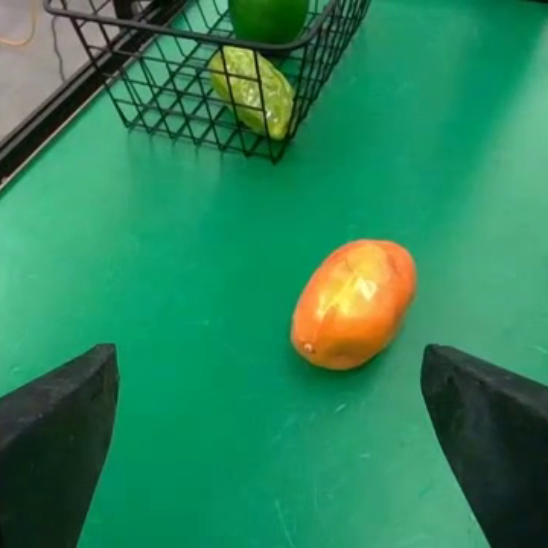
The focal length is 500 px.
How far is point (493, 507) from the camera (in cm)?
8.2
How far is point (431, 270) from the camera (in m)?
0.34
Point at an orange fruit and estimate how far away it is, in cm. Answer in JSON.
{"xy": [355, 302], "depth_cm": 27.0}
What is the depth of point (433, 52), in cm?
48.3
